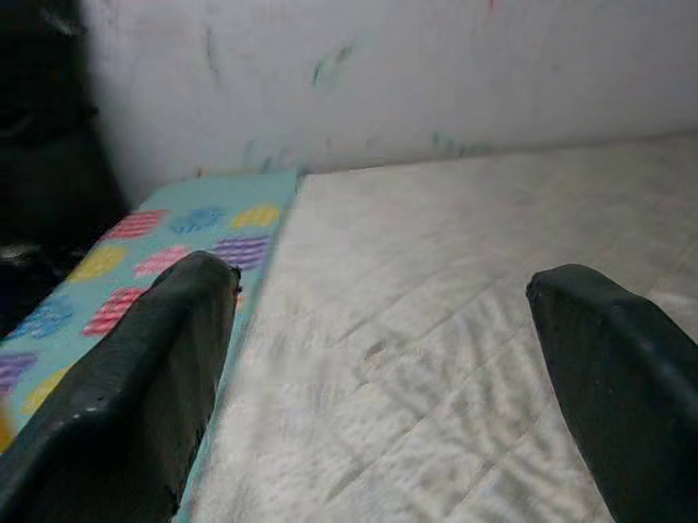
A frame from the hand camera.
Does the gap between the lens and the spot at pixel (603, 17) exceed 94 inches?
No.
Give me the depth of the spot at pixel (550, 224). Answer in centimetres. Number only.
87.5
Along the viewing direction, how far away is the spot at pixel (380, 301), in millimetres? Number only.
744
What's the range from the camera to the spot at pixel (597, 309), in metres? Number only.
0.077
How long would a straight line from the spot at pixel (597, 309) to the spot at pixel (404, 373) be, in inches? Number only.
21.6
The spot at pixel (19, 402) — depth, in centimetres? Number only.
65.7
